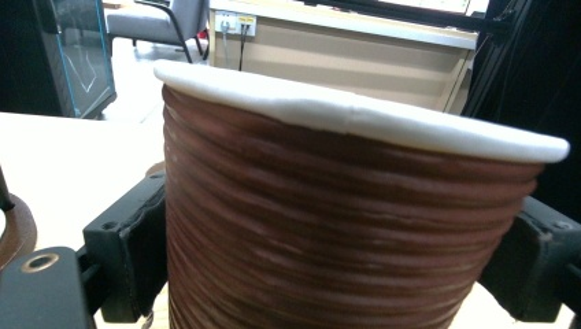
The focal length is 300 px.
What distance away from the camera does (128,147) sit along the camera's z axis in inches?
10.19

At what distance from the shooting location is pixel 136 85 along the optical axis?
7.654ft

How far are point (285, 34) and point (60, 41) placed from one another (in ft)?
3.230

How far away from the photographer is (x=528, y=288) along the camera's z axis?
2.67 inches

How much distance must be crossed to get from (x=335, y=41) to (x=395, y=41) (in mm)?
284

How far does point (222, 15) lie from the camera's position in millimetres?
1253

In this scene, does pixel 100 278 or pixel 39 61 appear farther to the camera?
pixel 39 61

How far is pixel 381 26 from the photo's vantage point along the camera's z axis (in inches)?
51.97

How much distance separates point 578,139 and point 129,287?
127.8 cm

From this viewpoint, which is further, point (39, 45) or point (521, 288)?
point (39, 45)

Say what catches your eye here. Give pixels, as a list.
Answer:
- single brown paper cup (350, 226)

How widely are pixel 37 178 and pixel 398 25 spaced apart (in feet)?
4.723

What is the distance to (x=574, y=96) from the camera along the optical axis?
0.920m

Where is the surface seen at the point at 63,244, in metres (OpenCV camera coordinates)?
(-0.124, 0.044, 0.162)

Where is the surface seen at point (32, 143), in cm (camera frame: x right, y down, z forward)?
(-21.1, -1.7, 24.3)

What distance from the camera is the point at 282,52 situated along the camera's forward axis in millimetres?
1360

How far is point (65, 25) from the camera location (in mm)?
1339

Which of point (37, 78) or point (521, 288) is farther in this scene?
point (37, 78)
